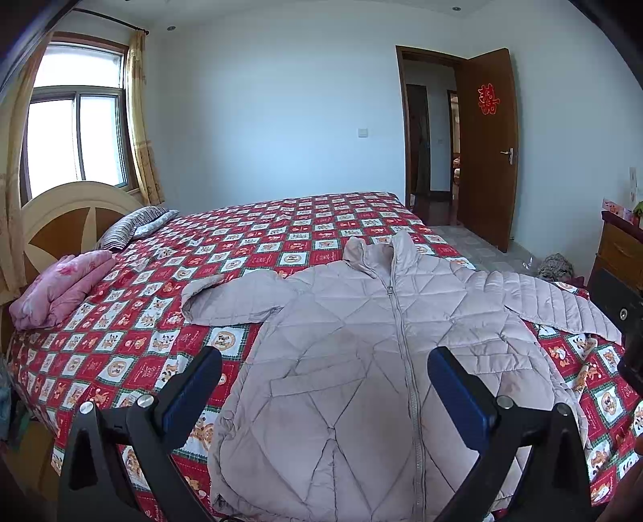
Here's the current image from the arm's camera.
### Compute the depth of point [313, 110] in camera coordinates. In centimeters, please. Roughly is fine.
around 190 centimeters

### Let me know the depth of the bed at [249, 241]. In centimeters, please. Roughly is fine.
around 89 centimeters

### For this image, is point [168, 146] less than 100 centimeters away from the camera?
no

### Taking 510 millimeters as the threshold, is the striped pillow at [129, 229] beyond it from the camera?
yes

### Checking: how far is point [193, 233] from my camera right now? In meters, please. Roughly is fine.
around 1.08 meters

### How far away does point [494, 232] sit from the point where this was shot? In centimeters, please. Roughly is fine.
around 198 centimeters

